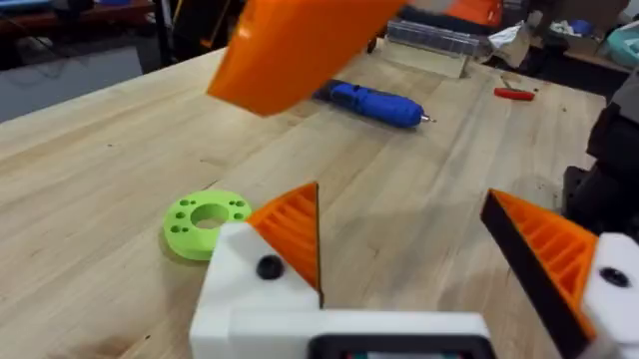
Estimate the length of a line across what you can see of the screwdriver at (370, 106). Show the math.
Physical size ~ 4.3 cm
Edges: (367, 116), (376, 91)
Size in the image = sqrt((376 - 367)**2 + (116 - 91)**2) = 27 px
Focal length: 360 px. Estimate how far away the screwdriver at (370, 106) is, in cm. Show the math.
Distance = focal length * physical size / size in the image = 360 * 4.3 / 27 = 57.3 cm
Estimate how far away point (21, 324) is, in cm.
28.6
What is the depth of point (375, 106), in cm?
58.7
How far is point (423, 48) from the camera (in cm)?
79.4
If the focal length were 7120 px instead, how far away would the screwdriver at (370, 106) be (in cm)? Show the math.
Distance = focal length * physical size / size in the image = 7120 * 4.3 / 27 = 1133.9 cm
